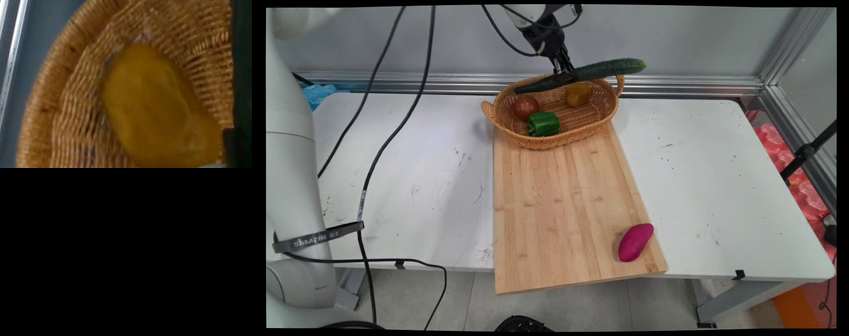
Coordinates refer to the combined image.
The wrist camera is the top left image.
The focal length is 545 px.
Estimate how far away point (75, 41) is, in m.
0.339
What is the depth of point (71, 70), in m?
0.344
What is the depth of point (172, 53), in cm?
35.9
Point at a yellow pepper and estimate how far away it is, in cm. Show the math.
Location: (156, 112)
Endpoints: (119, 143), (192, 88)
Apparent size = sqrt((192 - 119)^2 + (143 - 88)^2) = 91 px
Physical size: about 5.7 cm
Distance from the camera = focal length * physical size / apparent size = 545 * 5.7 / 91 = 34.1 cm
